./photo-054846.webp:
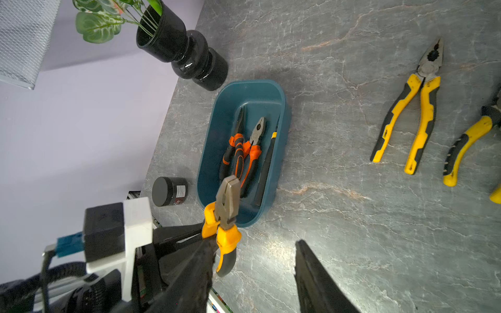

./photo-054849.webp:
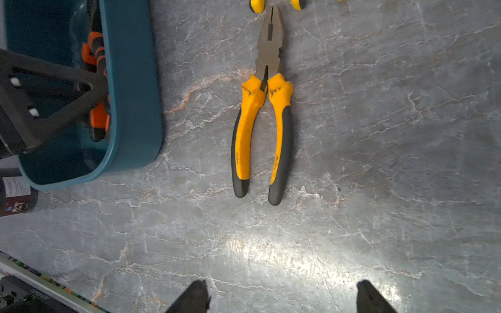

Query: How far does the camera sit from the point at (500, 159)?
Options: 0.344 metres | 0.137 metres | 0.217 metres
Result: 0.137 metres
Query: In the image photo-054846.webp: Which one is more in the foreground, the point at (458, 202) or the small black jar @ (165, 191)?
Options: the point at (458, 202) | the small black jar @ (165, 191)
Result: the point at (458, 202)
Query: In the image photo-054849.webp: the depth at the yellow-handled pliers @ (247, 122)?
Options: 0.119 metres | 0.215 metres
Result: 0.215 metres
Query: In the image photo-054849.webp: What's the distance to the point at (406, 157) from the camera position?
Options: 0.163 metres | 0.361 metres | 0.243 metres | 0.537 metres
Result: 0.163 metres
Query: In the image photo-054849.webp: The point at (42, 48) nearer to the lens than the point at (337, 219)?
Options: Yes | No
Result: No
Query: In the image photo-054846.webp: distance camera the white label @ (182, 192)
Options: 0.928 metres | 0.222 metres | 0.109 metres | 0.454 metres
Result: 0.454 metres
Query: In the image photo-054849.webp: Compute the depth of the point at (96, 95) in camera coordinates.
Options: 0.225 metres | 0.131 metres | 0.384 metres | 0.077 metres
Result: 0.225 metres
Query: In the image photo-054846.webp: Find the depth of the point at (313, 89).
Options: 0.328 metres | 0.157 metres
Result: 0.328 metres
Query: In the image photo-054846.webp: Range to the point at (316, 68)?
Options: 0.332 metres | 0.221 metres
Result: 0.332 metres
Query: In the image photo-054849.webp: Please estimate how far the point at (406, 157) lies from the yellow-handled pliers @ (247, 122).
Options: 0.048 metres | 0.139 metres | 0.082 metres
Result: 0.139 metres
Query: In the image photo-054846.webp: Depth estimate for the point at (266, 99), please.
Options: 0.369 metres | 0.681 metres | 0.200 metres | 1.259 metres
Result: 0.369 metres
